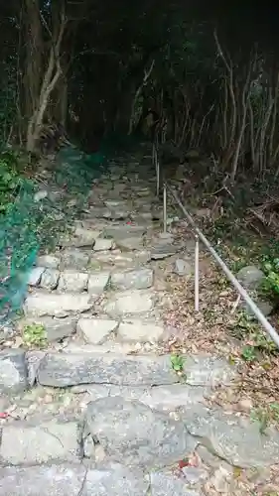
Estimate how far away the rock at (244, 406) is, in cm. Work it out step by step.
Endpoints: (237, 405), (252, 405)
Actual size ≈ 9.2 cm
Apparent size = 252 - 237 = 15 px
Focal length ≈ 420 px
Distance = focal length * actual size / apparent size = 420 * 9.2 / 15 = 257.6 cm
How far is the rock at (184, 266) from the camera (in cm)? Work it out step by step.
Endpoints: (174, 267), (191, 267)
Actual size ≈ 16.8 cm
Apparent size = 191 - 174 = 17 px
Distance = focal length * actual size / apparent size = 420 * 16.8 / 17 = 415.1 cm
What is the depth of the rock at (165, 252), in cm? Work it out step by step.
Endpoints: (150, 253), (176, 249)
Actual size ≈ 28.2 cm
Apparent size = sqrt((176 - 150)^2 + (253 - 249)^2) = 26 px
Distance = focal length * actual size / apparent size = 420 * 28.2 / 26 = 455.5 cm
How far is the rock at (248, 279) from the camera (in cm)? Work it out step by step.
Endpoints: (236, 275), (264, 276)
Actual size ≈ 24.1 cm
Apparent size = sqrt((264 - 236)^2 + (276 - 275)^2) = 28 px
Distance = focal length * actual size / apparent size = 420 * 24.1 / 28 = 361.5 cm
